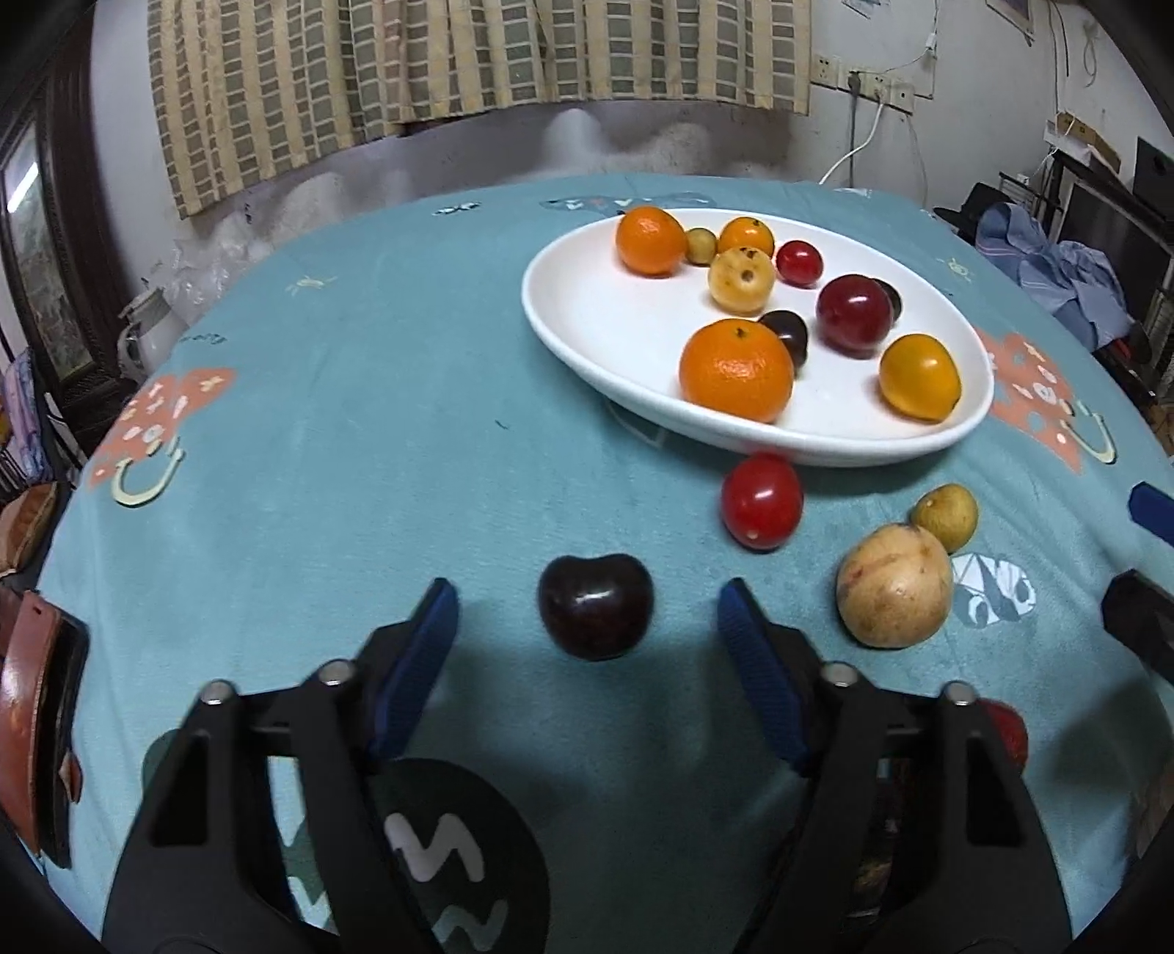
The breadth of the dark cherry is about 30 mm.
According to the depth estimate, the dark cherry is 111 mm from the camera.
